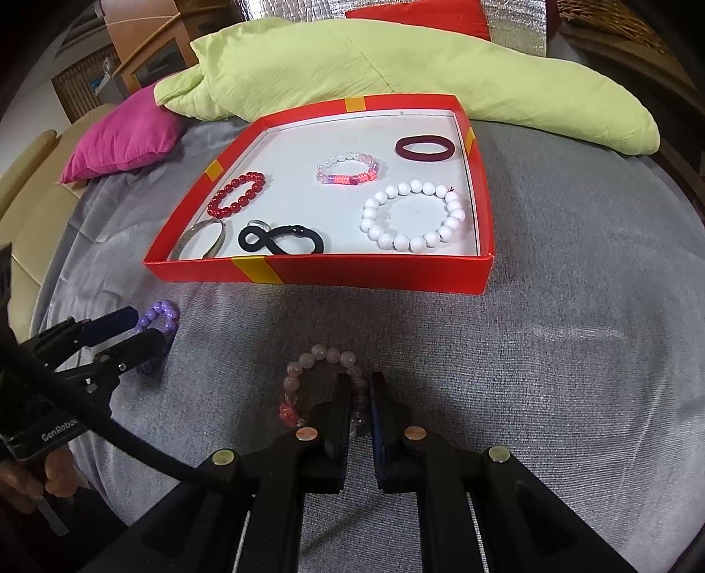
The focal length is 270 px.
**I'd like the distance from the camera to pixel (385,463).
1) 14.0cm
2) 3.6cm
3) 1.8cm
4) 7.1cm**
4)

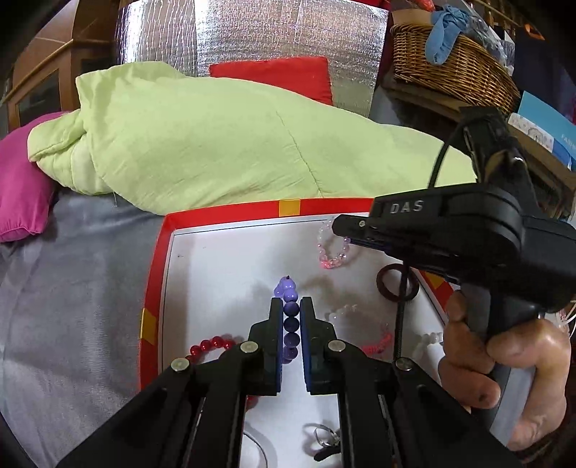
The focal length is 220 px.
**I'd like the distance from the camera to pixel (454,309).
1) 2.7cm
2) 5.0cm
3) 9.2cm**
3)

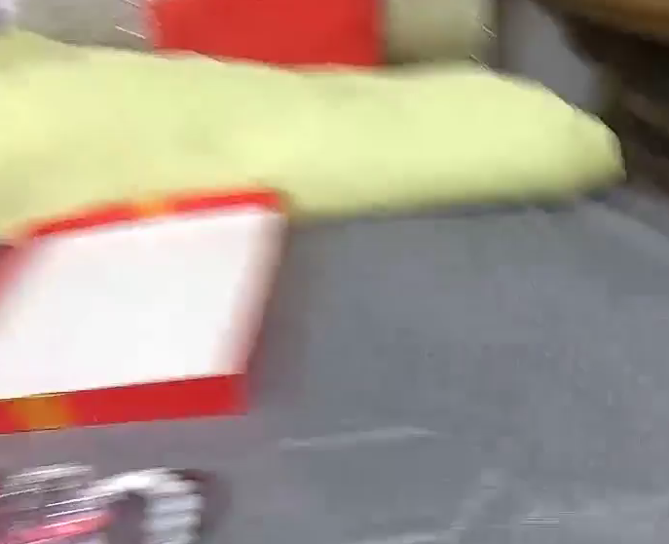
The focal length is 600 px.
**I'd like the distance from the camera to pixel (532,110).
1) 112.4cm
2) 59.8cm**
2)

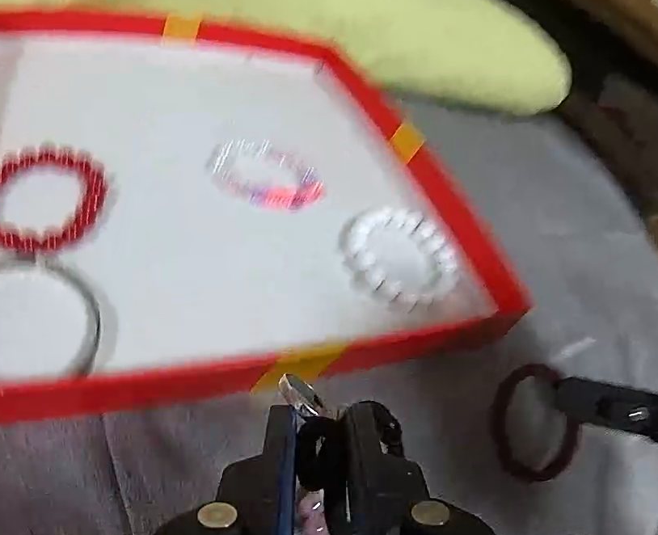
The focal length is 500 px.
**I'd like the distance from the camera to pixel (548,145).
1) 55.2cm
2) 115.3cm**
1)

